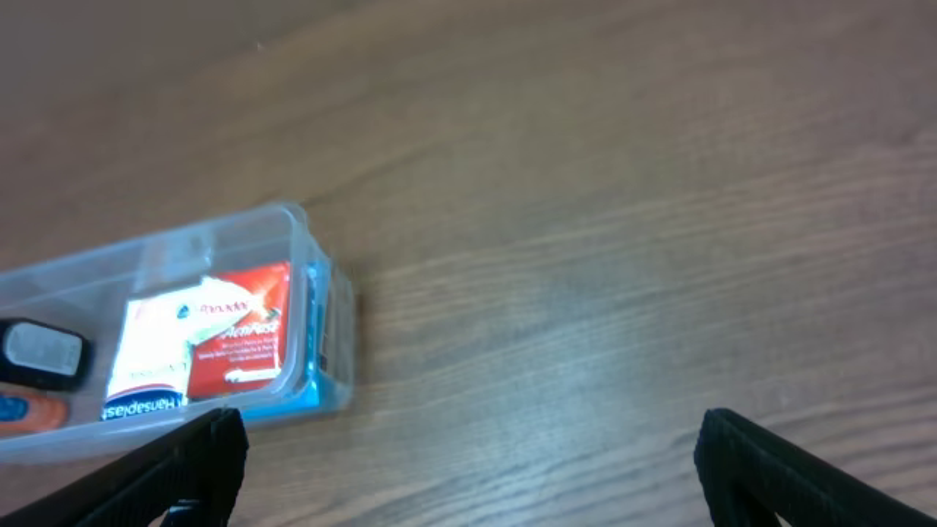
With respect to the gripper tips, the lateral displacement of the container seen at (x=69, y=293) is 32.2 cm left.
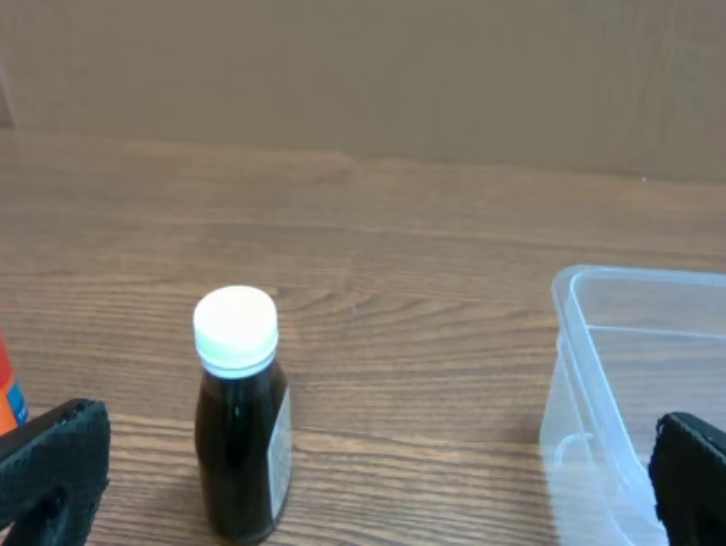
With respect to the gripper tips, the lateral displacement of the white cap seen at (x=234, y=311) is 5.2 cm left.
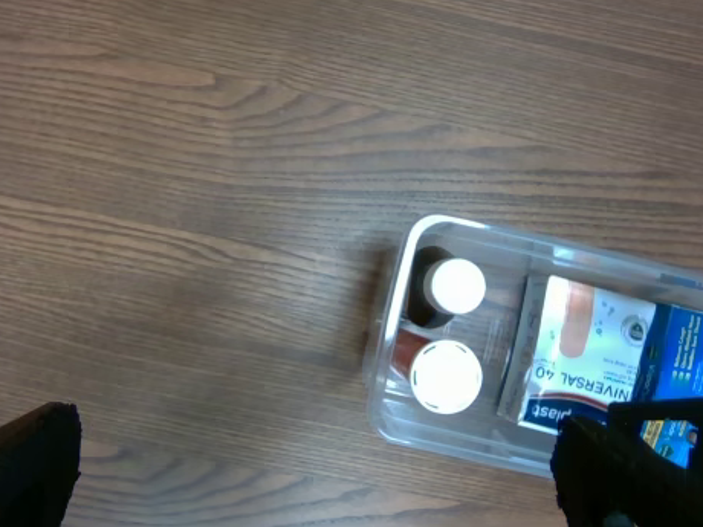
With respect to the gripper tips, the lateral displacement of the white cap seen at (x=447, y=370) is 6.2 cm right.
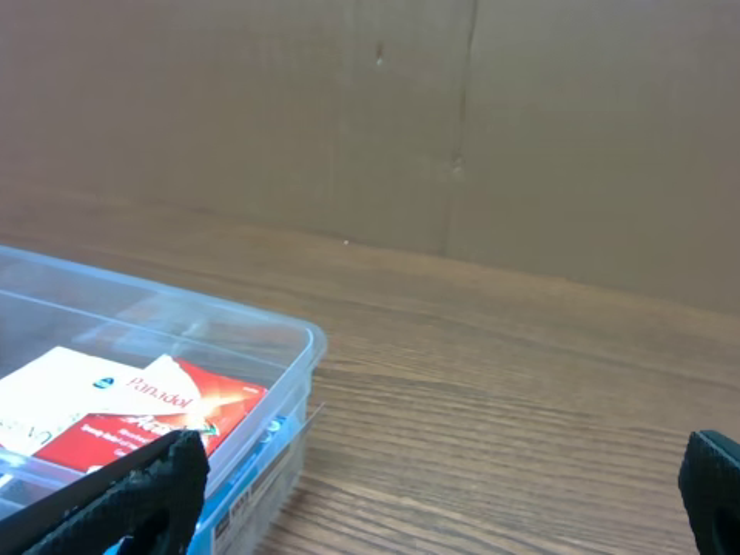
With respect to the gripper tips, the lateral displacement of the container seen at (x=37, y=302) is 27.3 cm left.
